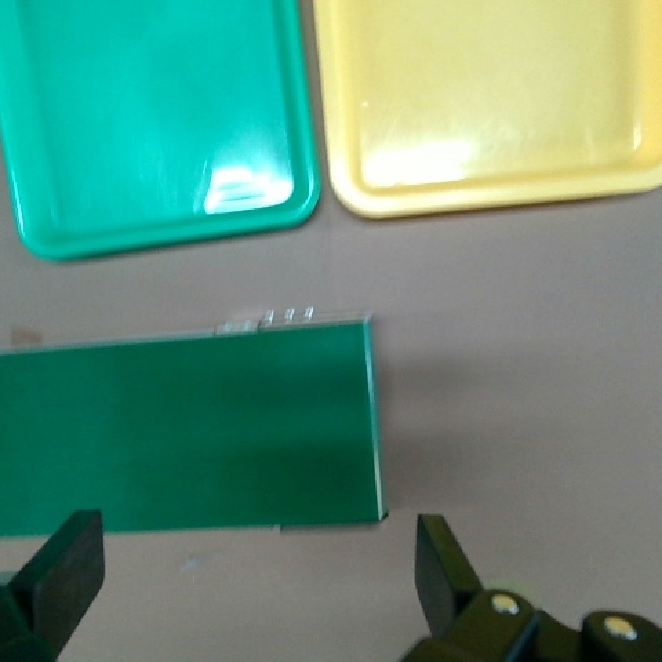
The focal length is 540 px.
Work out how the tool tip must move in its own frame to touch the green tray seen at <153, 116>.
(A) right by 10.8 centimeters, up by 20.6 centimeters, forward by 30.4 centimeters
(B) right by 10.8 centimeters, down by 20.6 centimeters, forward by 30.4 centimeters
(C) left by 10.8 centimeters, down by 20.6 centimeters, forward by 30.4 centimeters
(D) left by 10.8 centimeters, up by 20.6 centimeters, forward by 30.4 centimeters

D

